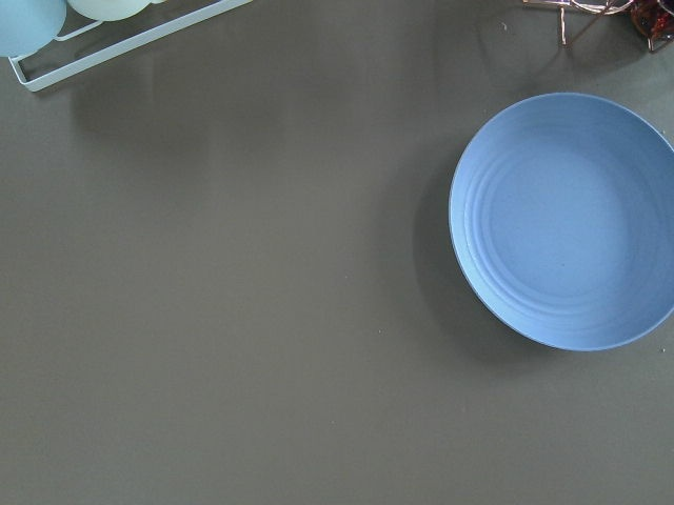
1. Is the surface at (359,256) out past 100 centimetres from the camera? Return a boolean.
False
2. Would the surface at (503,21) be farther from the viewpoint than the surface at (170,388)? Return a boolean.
True
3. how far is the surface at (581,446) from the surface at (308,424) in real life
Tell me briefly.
Estimated: 23.6 centimetres.
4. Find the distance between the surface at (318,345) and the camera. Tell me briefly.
Looks like 41.0 centimetres.
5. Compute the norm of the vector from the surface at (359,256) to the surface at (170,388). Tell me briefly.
Somewhere around 19.0 centimetres.
